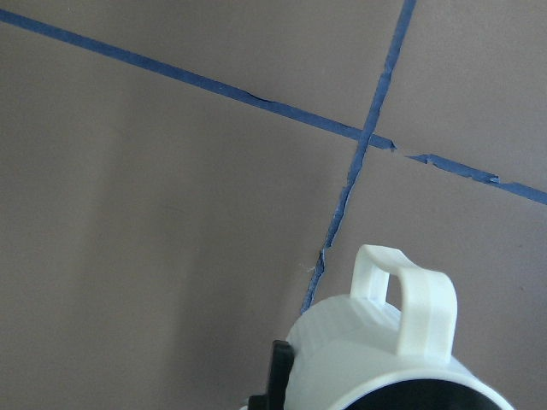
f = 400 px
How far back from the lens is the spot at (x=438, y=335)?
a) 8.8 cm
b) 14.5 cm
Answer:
b) 14.5 cm
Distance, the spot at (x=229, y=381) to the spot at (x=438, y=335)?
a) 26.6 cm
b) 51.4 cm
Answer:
a) 26.6 cm
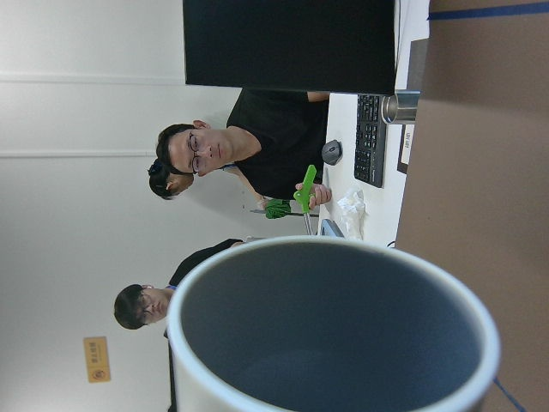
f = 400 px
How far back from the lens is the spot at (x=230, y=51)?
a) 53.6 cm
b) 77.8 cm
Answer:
a) 53.6 cm
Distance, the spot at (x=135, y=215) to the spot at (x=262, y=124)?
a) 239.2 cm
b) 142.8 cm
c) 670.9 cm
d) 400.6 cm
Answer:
b) 142.8 cm
